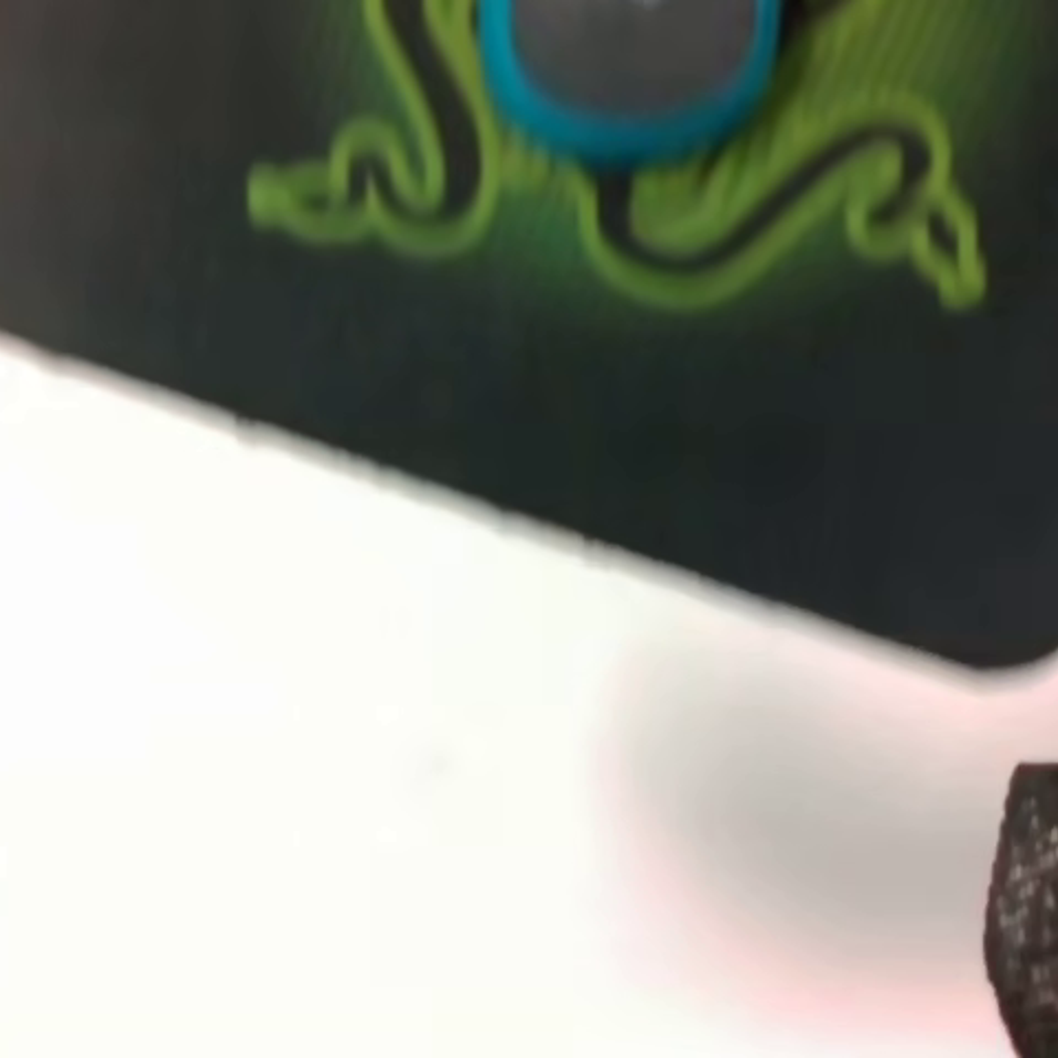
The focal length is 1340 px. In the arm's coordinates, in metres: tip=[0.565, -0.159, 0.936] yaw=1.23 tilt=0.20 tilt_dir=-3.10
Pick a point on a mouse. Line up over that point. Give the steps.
Mouse: at (616, 82)
Going straight down, the gripper lands at: (484, 497)
Offset right in the picture: about 0.023 m
Offset up in the picture: about 0.084 m
Picture right, in the arm's axes = (cos(yaw), sin(yaw)) = (cos(1.23), sin(1.23)) = (0.334, 0.942)
Picture up, in the arm's axes = (-sin(yaw), cos(yaw)) = (-0.942, 0.334)
Move = offset right * picture right + offset up * picture up = 0.023 * (0.334, 0.942) + 0.084 * (-0.942, 0.334) = (-0.071, 0.050) m
New position = tip + move = (0.565, -0.159) + (-0.071, 0.050) = (0.494, -0.109) m
Length of the move = sqrt((-0.071)^2 + 0.050^2) = 0.087 m
Lined up to begin with (within 0.02 m)? 0.087 >= 0.02, so no
